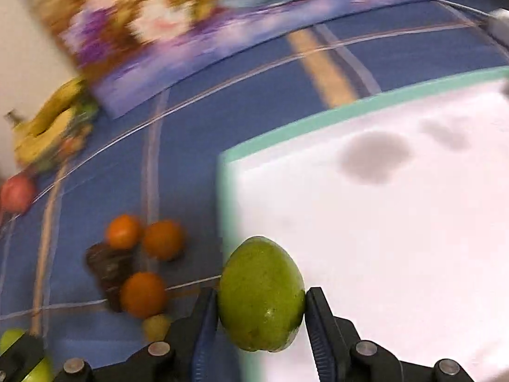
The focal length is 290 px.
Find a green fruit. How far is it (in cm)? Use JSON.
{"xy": [261, 285], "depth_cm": 11.2}
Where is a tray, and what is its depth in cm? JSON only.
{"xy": [457, 222], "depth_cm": 16.4}
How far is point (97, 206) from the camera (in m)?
0.32
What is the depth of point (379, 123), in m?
0.21
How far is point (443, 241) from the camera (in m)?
0.16
